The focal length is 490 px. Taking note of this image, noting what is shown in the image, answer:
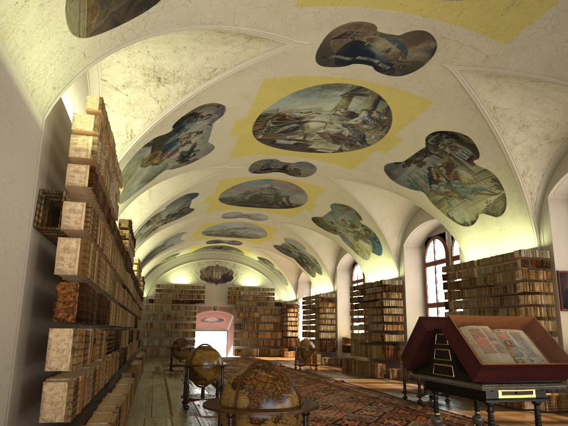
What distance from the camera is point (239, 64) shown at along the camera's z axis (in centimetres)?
987

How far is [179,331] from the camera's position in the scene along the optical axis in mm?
33643

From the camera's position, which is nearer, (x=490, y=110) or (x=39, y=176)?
(x=39, y=176)

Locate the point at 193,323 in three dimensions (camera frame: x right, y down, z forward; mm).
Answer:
(-6418, 7096, 34803)

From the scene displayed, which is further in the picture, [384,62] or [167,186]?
[167,186]

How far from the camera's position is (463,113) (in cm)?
1190

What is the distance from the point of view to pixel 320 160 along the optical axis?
657 inches

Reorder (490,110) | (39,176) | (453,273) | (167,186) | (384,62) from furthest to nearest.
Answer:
(167,186)
(453,273)
(490,110)
(384,62)
(39,176)

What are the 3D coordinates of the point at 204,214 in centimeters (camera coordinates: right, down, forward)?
(-381, -38, 2372)

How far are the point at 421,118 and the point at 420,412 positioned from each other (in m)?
7.14

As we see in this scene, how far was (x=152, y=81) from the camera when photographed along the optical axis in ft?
32.0

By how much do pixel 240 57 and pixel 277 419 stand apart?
7134mm

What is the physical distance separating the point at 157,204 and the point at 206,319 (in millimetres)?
20311

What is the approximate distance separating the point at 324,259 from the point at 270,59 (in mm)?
18462

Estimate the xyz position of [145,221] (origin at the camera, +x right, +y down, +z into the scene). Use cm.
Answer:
(-509, -7, 1809)

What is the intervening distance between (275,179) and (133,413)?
35.1 ft

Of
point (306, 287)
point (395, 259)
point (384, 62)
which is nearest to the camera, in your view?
point (384, 62)

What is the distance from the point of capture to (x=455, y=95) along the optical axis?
11380mm

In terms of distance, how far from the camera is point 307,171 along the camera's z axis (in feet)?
58.6

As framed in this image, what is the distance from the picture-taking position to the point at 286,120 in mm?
13543

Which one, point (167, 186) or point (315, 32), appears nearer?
point (315, 32)

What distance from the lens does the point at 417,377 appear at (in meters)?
6.74

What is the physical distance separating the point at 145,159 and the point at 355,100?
5.44m
